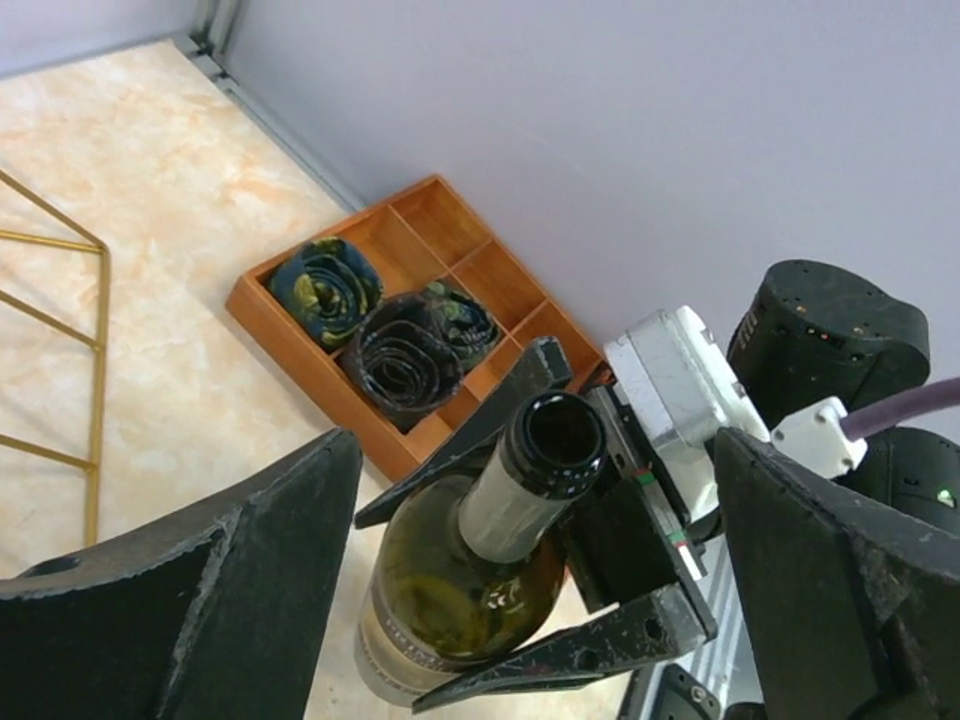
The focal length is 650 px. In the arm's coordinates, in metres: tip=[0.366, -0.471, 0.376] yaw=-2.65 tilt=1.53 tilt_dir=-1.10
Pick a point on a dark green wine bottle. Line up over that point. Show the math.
Dark green wine bottle: at (468, 569)
Where the gripper would land: (209, 694)
Gap right in the image ≈ 0.033 m
Gap up in the image ≈ 0.004 m
Image right, in the arm's axes = (cos(yaw), sin(yaw)) = (cos(-2.65), sin(-2.65)) = (-0.882, -0.472)
Image up, in the arm's axes = (-sin(yaw), cos(yaw)) = (0.472, -0.882)
Move = gap right × image right + gap up × image up = 0.033 × (-0.882, -0.472) + 0.004 × (0.472, -0.882) = (-0.027, -0.019) m
Target = tip + move = (0.366, -0.471) + (-0.027, -0.019) = (0.339, -0.490) m
Distance to move = √((-0.027)² + (-0.019)²) = 0.033 m
Lined up before moving (within 0.02 m)? 0.033 ≥ 0.02, so no
